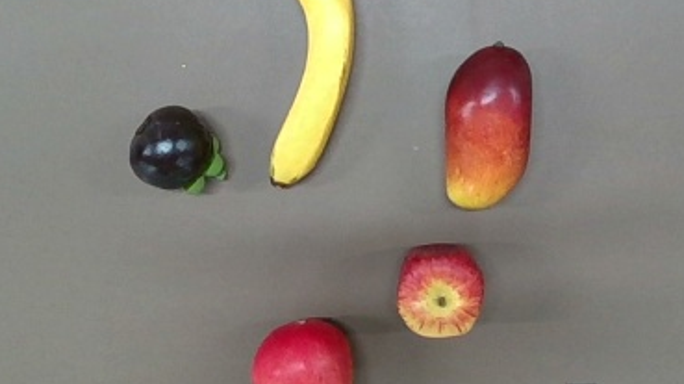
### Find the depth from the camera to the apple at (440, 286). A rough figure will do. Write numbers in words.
Fifty-one centimetres

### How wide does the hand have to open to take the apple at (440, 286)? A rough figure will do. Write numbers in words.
Six centimetres

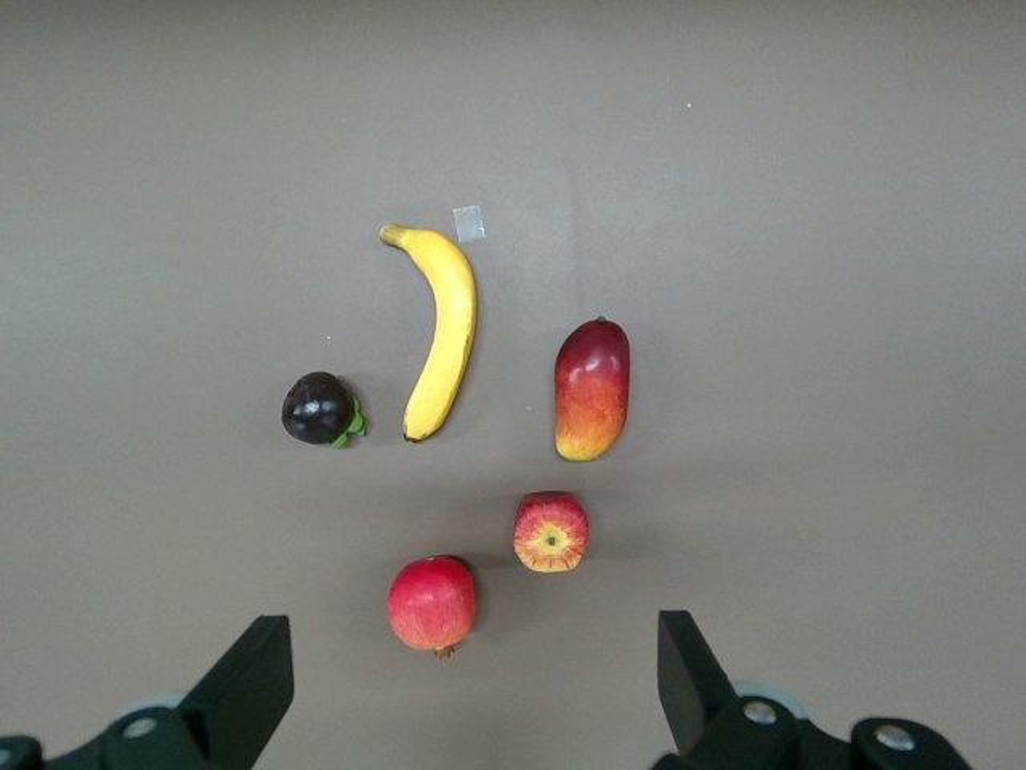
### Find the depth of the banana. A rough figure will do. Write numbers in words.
Fifty-three centimetres

